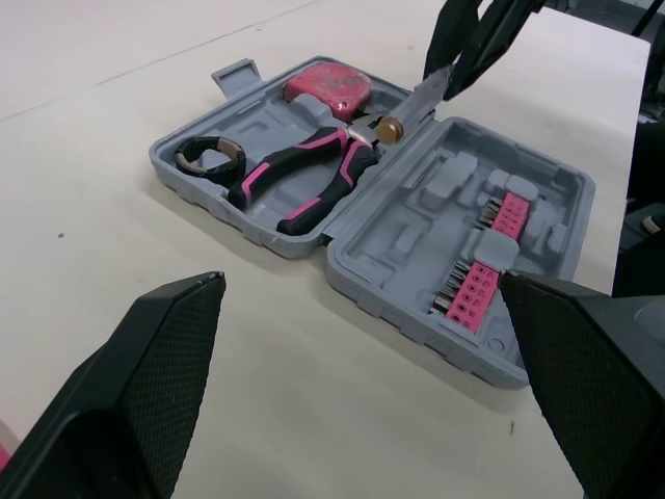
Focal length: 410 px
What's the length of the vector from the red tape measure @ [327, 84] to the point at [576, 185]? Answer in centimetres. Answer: about 19.9 centimeters
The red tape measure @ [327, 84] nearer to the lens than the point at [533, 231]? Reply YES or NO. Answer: NO
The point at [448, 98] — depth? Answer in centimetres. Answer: about 22.5 centimeters
